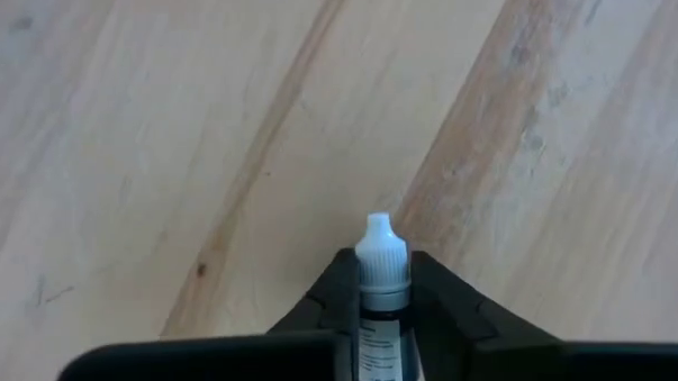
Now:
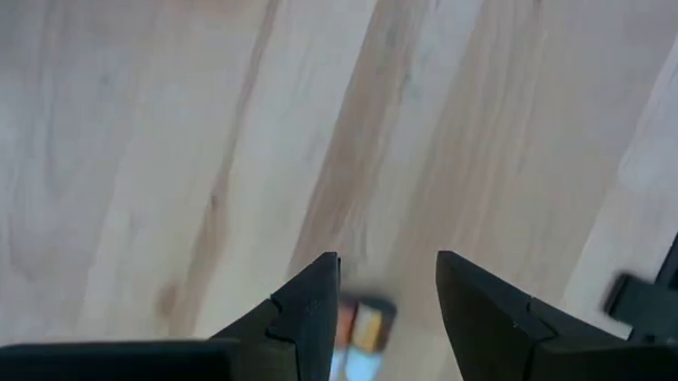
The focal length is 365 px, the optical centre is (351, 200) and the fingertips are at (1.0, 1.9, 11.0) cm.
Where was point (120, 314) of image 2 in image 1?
out of view
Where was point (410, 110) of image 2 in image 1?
[526, 167]
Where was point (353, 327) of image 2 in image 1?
out of view
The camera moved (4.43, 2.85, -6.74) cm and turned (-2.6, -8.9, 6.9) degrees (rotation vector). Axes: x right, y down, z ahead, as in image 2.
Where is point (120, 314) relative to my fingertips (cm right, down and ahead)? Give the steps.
In image 1: out of view, so can't triangulate
Depth by eye ≈ 18.7 cm
Right of the camera ≈ -12.0 cm
Down from the camera ≈ 5.9 cm
Offset = (right, down, depth) − fingertips = (-12.0, 5.9, 18.7) − (1.0, 1.9, 11.0) = (-13.0, 4.0, 7.7) cm
Would the fingertips close on that exact spot? no
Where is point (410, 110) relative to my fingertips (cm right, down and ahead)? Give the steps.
In image 1: (526, 167)
Lens distortion: small
Corrected for the turn = (526, 167) rotated by (2.6, 8.9, -6.9) degrees = (596, 120)
Shift in x = 596 − 410 = 186 px
Pixels from centre = 596 − 351 = 245 px
Depth = (focal length × move right − pixels from centre × move ahead) ÷ shift = (365 × 4.43 − 245 × (-6.74)) ÷ 186 = (1616.95 − (-1651.3)) ÷ 186 = 3268.25 ÷ 186 = 17.6 cm
Right of the camera = (x − centre x) × depth ÷ focal length = (410 − 351) × 17.6 ÷ 365 = 2.8 cm
Down from the camera = (y − centre y) × depth ÷ focal length = (110 − 200) × 17.6 ÷ 365 = -4.3 cm
Offset = (right, down, depth) − fingertips = (2.8, -4.3, 17.6) − (1.0, 1.9, 11.0) = (1.8, -6.2, 6.6) cm
Would the fingertips close on that exact spot? no
